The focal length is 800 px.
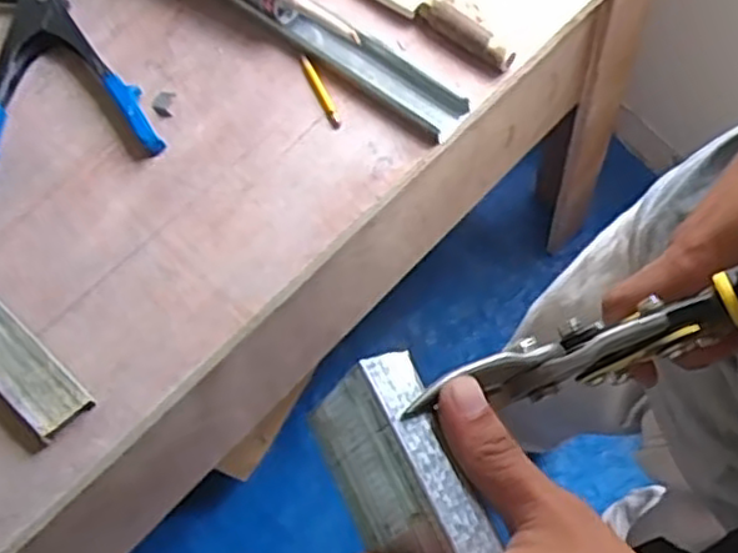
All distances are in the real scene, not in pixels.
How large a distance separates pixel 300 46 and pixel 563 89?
34.1 cm

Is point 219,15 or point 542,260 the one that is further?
point 542,260

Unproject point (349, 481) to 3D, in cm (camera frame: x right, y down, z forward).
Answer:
(-0.6, 7.0, 27.3)

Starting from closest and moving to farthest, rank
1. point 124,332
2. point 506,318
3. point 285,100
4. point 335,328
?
1. point 124,332
2. point 285,100
3. point 335,328
4. point 506,318

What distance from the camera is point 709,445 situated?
1.425ft

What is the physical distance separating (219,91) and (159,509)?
459 millimetres

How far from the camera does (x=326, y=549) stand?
4.414 feet

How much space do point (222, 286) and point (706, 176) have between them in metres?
0.467

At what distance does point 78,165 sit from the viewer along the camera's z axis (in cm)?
86.2

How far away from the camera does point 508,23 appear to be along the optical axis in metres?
0.866

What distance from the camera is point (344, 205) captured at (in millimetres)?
806

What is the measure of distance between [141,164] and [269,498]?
2.391 feet

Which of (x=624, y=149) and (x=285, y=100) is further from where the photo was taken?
(x=624, y=149)

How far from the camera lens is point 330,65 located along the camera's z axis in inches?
33.90

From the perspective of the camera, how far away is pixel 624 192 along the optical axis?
1605 mm

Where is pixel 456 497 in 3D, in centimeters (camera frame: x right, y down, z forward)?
(2.7, 6.8, 24.1)

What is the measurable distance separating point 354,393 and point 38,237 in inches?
25.57

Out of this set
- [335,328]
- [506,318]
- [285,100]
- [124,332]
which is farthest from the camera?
[506,318]

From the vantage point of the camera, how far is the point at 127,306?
0.793 meters

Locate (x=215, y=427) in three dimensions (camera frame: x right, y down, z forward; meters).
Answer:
(-0.164, 0.167, 0.899)

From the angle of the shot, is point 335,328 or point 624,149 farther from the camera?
point 624,149

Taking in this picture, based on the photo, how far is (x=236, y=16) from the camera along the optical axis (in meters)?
0.923

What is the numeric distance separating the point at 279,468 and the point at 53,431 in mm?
715
